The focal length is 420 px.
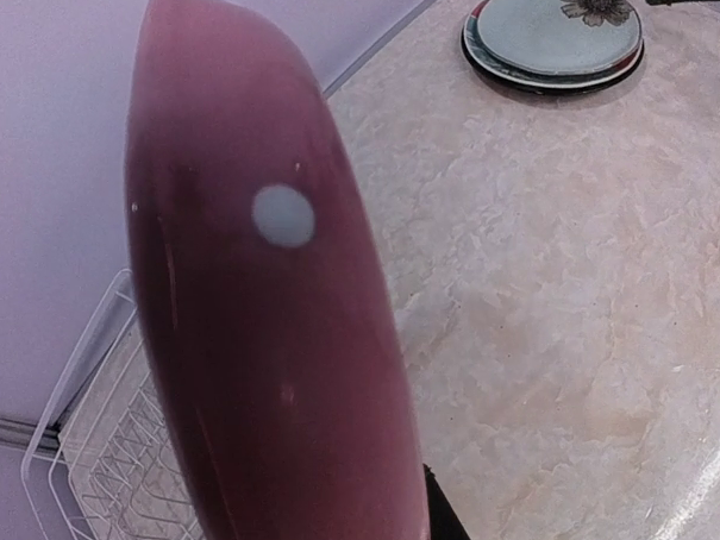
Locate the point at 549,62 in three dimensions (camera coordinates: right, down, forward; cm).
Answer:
(20.2, -22.1, 38.0)

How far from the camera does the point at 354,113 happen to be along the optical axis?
1.646 ft

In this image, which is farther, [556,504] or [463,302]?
[463,302]

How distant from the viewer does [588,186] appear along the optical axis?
13.74 inches

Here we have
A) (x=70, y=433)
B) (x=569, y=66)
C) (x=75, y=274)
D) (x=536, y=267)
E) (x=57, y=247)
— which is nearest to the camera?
(x=536, y=267)

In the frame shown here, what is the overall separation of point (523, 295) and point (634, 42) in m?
0.305

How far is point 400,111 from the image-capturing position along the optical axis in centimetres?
47.4

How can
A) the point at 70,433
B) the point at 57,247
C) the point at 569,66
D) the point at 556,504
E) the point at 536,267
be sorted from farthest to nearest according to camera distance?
the point at 70,433 > the point at 57,247 > the point at 569,66 > the point at 536,267 > the point at 556,504

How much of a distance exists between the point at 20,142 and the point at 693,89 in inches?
28.56

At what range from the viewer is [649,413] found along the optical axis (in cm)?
25.8

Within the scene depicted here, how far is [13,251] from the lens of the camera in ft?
1.225

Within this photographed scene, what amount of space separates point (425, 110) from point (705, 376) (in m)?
0.395

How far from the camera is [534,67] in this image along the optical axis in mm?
377

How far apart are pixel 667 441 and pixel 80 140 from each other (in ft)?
2.031

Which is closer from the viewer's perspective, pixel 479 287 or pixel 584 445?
pixel 584 445

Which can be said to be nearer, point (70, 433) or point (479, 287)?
point (479, 287)

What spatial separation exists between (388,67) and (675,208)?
0.389 m

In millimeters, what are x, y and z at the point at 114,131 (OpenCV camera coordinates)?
(-274, -156, 399)

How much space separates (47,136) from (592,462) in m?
0.587

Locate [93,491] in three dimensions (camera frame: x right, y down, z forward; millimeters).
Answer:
(-364, 303, 438)

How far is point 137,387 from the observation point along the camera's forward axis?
470 mm

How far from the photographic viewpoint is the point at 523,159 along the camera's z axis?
386 millimetres

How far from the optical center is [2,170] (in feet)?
1.054
